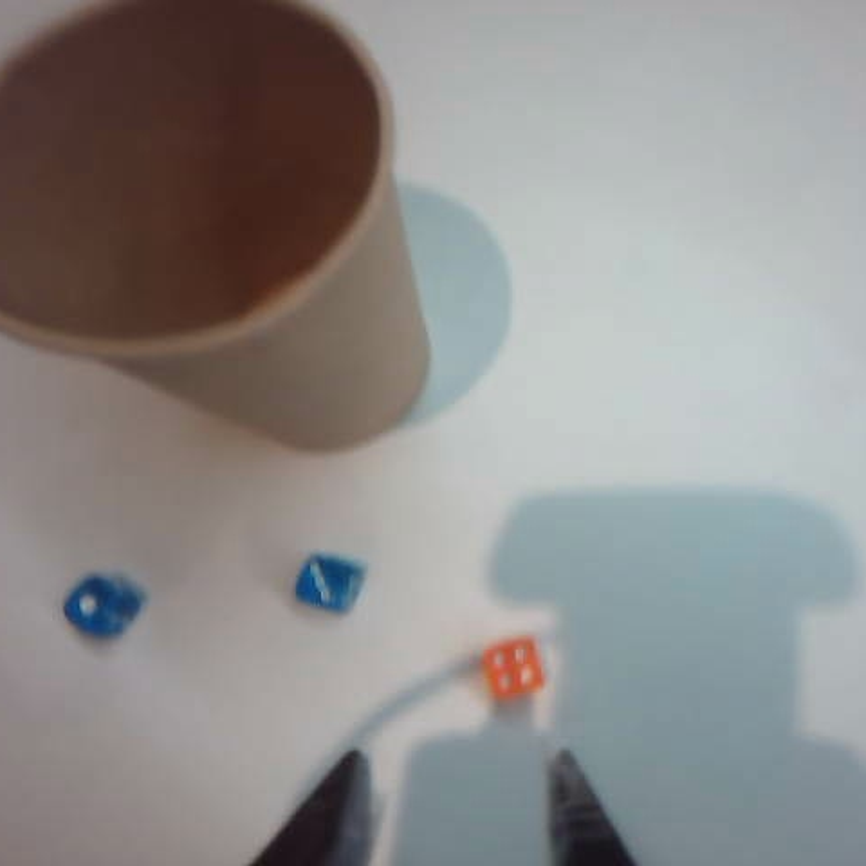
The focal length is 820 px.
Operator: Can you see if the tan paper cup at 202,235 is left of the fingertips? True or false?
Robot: true
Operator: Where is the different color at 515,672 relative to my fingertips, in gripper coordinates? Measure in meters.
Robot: You'd move 0.002m to the right, 0.063m down and 0.068m forward.
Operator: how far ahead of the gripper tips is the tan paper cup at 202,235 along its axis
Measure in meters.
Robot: 0.127m from the fingertips.
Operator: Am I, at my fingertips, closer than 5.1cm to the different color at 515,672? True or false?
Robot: false
